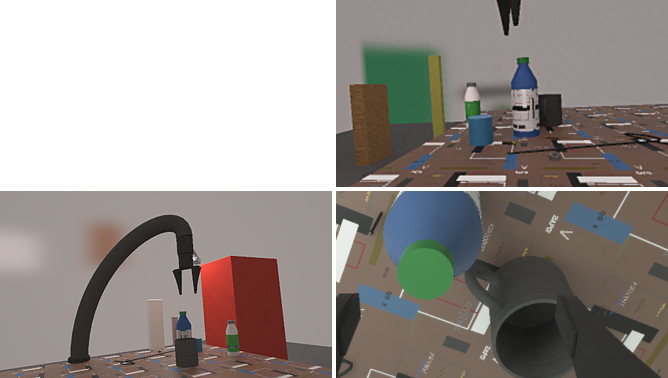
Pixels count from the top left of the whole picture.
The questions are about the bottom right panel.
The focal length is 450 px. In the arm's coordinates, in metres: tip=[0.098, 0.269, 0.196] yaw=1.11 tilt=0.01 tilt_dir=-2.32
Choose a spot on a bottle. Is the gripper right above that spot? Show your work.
Bottle: at (434, 224)
Where the gripper would land: (462, 209)
Offset right in the image ≈ -0.015 m
Offset up in the image ≈ -0.003 m
Image right, in the arm's axes = (cos(yaw), sin(yaw)) = (cos(1.11), sin(1.11)) = (0.445, 0.896)
Image up, in the arm's axes = (-sin(yaw), cos(yaw)) = (-0.896, 0.445)
Move = offset right × image right + offset up × image up = -0.015 × (0.445, 0.896) + (-0.003) × (-0.896, 0.445) = (-0.004, -0.015) m
Goal = tip + move = (0.098, 0.269) + (-0.004, -0.015) = (0.094, 0.254) m
Distance to move = √((-0.004)² + (-0.015)²) = 0.016 m
Lined up (within 0.02 m)? 0.016 < 0.02, so yes
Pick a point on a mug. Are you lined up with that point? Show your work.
Mug: at (530, 325)
Where the gripper would land: (462, 209)
Offset right in the image ≈ 0.072 m
Offset up in the image ≈ -0.162 m
Image right, in the arm's axes = (cos(yaw), sin(yaw)) = (cos(1.11), sin(1.11)) = (0.445, 0.896)
Image up, in the arm's axes = (-sin(yaw), cos(yaw)) = (-0.896, 0.445)
Move = offset right × image right + offset up × image up = 0.072 × (0.445, 0.896) + (-0.162) × (-0.896, 0.445) = (0.177, -0.008) m
Goal = tip + move = (0.098, 0.269) + (0.177, -0.008) = (0.275, 0.261) m
Distance to move = √(0.177² + (-0.008)²) = 0.177 m
Lined up (within 0.02 m)? 0.177 ≥ 0.02, so no
